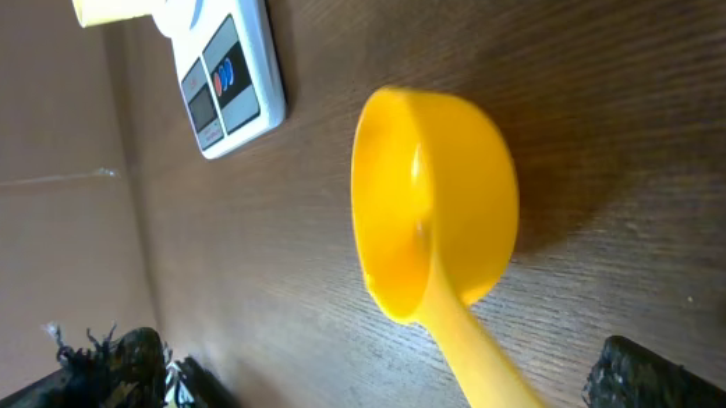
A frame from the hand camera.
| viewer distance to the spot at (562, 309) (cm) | 12 |
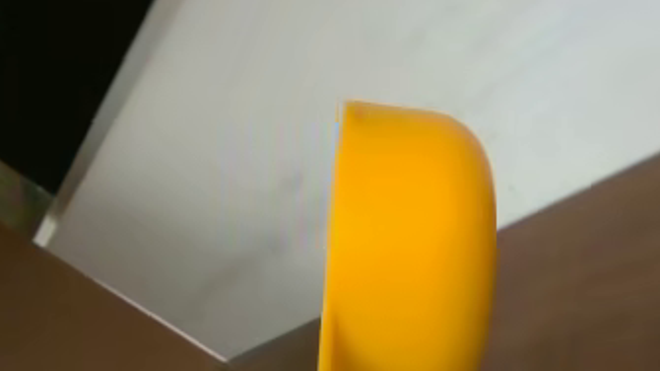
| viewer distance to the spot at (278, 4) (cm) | 54 |
